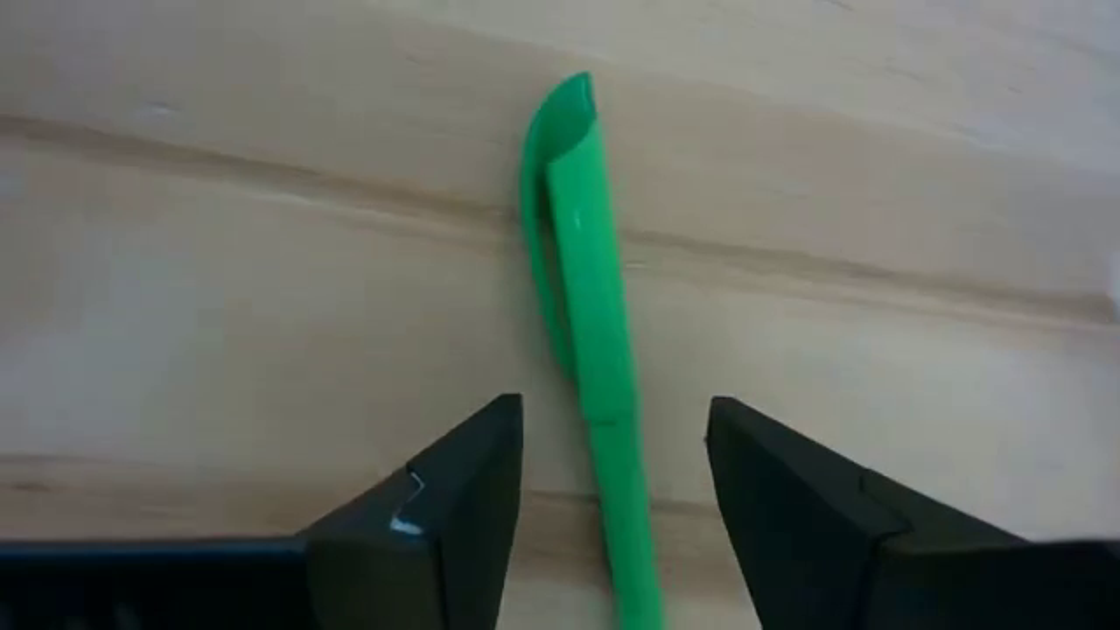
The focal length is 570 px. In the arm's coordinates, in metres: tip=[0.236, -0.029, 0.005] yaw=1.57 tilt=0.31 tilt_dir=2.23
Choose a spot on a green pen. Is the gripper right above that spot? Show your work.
Green pen: at (588, 300)
Spot straight below the gripper: (614, 417)
Error right in the image ≈ -0.005 m
Error up in the image ≈ 0.024 m
Image right, in the arm's axes = (cos(yaw), sin(yaw)) = (cos(1.57), sin(1.57)) = (0.001, 1.000)
Image up, in the arm's axes = (-sin(yaw), cos(yaw)) = (-1.000, 0.001)
Move = error right * image right + error up * image up = -0.005 * (0.001, 1.000) + 0.024 * (-1.000, 0.001) = (-0.024, -0.005) m
Target = tip + move = (0.236, -0.029) + (-0.024, -0.005) = (0.212, -0.034) m
Distance to move = sqrt((-0.024)^2 + (-0.005)^2) = 0.025 m
Lined up (within 0.02 m)? 0.025 >= 0.02, so no
